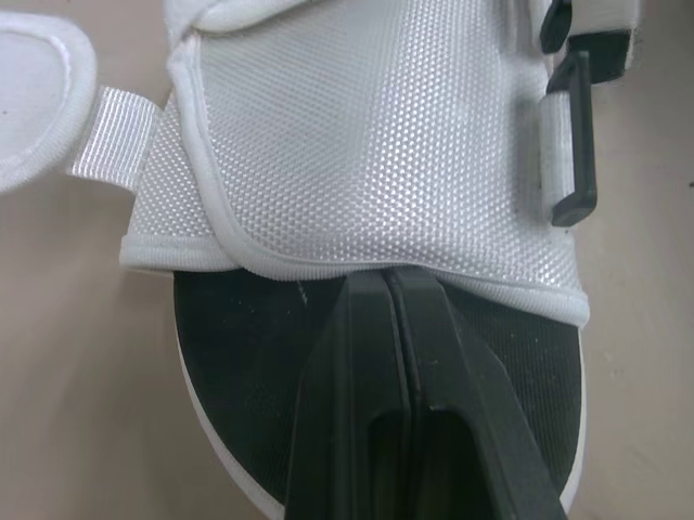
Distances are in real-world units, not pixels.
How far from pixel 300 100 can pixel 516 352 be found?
80 millimetres

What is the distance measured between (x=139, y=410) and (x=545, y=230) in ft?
0.37

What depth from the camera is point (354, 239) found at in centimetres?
8.9

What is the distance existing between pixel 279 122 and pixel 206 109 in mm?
24

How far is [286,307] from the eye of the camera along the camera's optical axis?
98mm

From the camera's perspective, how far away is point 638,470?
0.10m

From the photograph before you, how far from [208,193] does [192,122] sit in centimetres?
2.4

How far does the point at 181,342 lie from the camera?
105mm

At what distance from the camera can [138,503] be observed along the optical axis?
0.10 meters

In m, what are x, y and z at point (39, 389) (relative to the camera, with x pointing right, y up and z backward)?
(-0.088, -0.037, -0.119)

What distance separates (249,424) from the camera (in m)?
0.09

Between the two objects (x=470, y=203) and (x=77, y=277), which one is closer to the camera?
(x=470, y=203)

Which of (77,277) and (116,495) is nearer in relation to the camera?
(116,495)

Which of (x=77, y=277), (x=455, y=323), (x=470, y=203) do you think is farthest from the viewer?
(x=77, y=277)

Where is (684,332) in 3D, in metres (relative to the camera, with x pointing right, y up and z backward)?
(0.091, -0.019, -0.113)

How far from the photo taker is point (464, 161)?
0.10 metres

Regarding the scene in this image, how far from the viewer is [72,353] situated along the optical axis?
124mm
